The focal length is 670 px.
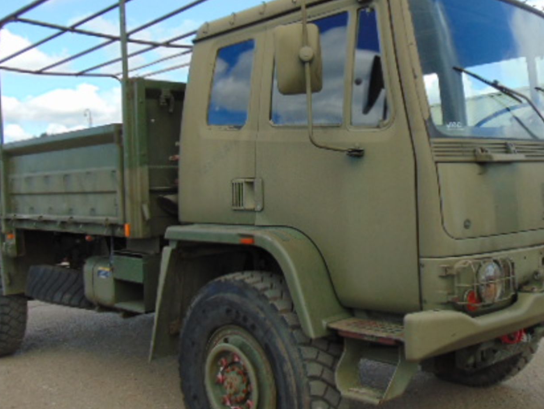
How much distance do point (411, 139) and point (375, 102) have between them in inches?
11.6

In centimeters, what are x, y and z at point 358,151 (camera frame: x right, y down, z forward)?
(41, -25, 321)

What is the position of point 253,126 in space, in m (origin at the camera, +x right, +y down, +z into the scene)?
(-0.10, -0.44, 3.81)

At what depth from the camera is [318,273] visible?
3339 millimetres

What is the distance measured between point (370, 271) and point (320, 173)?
0.57m

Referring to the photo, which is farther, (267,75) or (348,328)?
(267,75)

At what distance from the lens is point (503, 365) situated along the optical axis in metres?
4.68

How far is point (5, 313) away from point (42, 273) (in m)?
0.62

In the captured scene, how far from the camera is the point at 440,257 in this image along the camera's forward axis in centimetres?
296

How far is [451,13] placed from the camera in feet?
11.0

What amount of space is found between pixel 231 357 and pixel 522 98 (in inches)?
80.7

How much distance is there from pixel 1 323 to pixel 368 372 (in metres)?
3.29

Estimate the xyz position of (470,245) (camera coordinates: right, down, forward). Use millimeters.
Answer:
(896, 183, 3022)

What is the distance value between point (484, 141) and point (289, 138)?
3.30 feet

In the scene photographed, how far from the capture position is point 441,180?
117 inches

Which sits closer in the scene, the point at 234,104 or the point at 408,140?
the point at 408,140

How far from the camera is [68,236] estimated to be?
610cm

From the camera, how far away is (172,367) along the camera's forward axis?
5.71 metres

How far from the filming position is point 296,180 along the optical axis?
3.54 m

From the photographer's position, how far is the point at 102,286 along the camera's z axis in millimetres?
4929

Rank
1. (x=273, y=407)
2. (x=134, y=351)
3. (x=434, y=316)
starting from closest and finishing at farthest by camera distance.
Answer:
(x=434, y=316)
(x=273, y=407)
(x=134, y=351)

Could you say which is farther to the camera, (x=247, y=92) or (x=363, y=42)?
(x=247, y=92)

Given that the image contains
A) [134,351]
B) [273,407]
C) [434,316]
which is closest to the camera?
[434,316]
